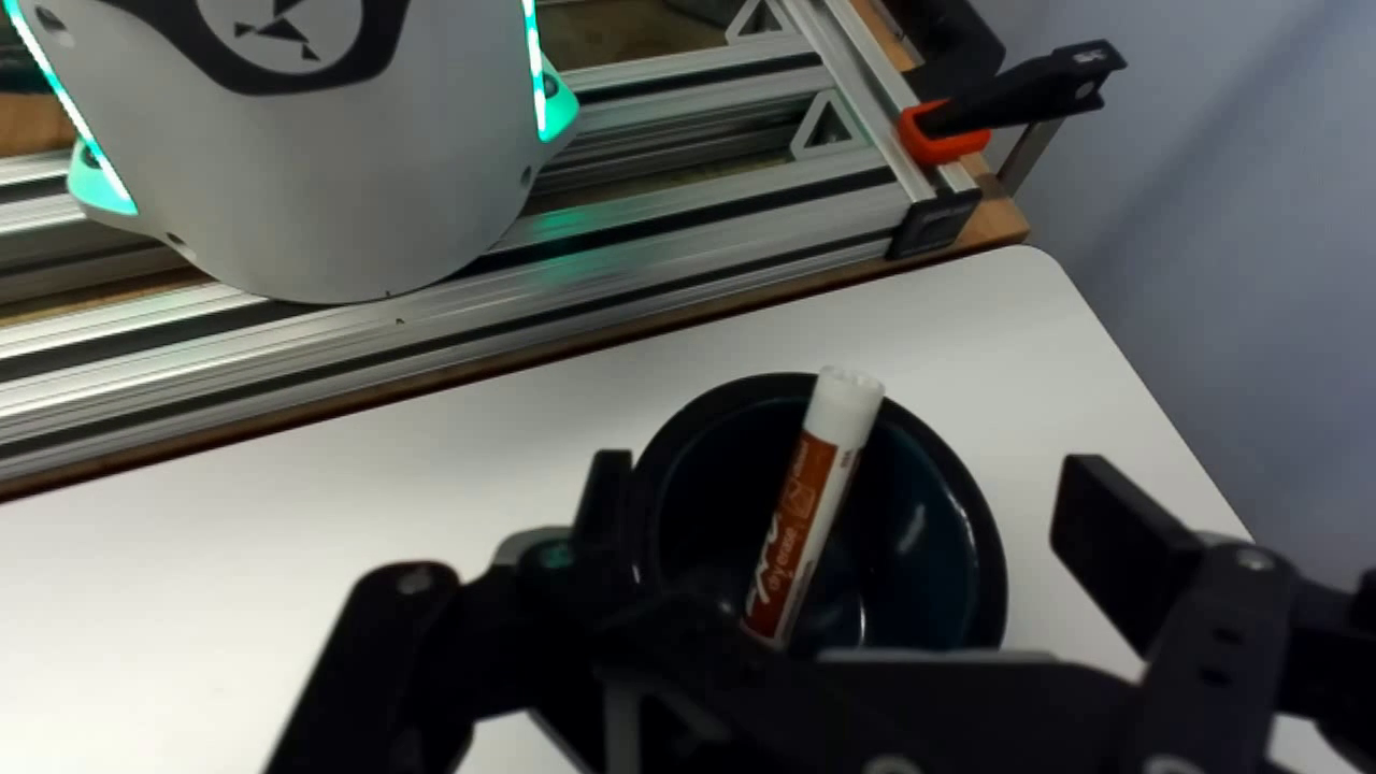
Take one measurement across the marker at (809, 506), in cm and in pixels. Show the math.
Physical size ≈ 1.7 cm
Opposite edges: (779, 496), (836, 516)
Size in the image = √((836 - 779)² + (516 - 496)²) = 60 px
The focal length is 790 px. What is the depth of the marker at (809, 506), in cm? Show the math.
Distance from the camera = focal length × physical size / size in the image = 790 × 1.7 / 60 = 22.4 cm
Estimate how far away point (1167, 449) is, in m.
0.344
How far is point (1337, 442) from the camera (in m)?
0.962
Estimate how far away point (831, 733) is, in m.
0.074
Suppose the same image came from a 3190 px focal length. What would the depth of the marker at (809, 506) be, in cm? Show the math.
Distance from the camera = focal length × physical size / size in the image = 3190 × 1.7 / 60 = 90.4 cm
